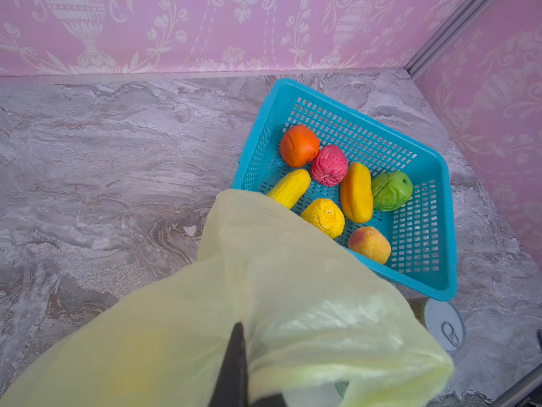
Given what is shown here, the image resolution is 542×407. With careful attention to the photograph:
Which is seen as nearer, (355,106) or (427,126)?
(355,106)

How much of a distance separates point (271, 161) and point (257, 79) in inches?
8.37

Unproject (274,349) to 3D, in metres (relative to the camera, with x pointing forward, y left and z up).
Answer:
(0.068, -0.001, -0.038)

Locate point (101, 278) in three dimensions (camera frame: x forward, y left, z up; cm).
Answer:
(31.9, 23.9, -9.9)

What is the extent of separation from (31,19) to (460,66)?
98.1 cm

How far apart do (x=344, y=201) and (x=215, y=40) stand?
40.6cm

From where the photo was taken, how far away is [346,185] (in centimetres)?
48.2

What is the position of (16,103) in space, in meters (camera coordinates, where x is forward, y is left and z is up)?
(0.364, 0.435, 0.160)

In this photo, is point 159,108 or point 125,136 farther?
point 159,108

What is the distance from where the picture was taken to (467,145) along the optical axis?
0.736m

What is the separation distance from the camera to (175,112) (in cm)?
45.8

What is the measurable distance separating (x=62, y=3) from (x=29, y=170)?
25.1 cm

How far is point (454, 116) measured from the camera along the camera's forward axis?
74.8 centimetres

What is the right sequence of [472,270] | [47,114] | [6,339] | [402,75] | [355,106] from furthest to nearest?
[402,75] → [355,106] → [472,270] → [47,114] → [6,339]

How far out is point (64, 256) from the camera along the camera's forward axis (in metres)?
0.313

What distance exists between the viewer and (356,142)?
492 mm

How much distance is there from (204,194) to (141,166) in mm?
118

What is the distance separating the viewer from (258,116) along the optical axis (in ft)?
1.257

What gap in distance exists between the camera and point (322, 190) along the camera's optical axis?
1.626 feet

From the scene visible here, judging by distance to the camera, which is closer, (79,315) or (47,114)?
(79,315)

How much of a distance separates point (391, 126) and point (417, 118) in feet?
0.350

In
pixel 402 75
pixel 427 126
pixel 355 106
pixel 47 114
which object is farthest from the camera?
pixel 402 75

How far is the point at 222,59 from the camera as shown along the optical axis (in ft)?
1.743
